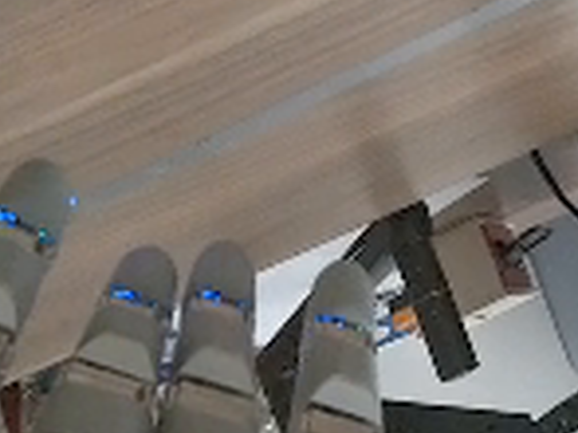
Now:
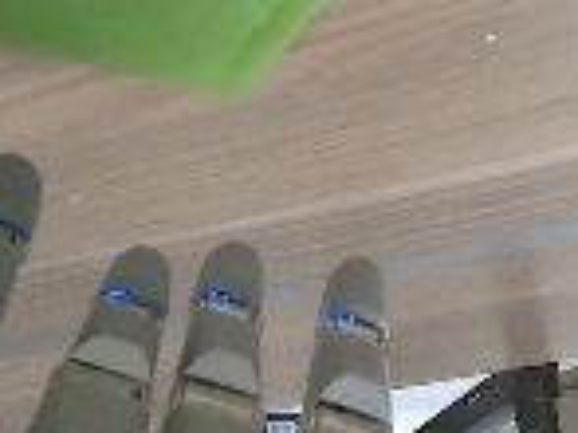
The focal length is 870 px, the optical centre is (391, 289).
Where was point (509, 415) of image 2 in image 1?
[391, 263]
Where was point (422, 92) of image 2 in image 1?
out of view
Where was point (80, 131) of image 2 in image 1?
out of view
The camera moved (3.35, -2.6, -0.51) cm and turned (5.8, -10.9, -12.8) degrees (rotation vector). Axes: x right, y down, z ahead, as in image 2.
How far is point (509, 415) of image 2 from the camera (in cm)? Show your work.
Match in image 1: (391, 263)
Lens distortion: small, but non-square pixels can throw off triangulation
Depth ≈ 73.1 cm
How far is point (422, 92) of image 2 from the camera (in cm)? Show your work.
Match in image 1: out of view, so can't triangulate
Depth ≈ 28.4 cm
